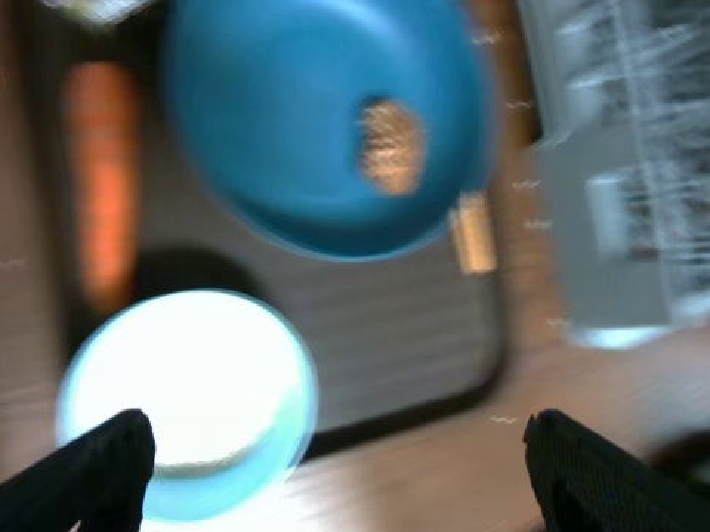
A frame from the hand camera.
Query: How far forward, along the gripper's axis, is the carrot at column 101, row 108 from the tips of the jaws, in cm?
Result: 19.4 cm.
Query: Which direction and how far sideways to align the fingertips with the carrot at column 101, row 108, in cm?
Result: Left by 12.9 cm.
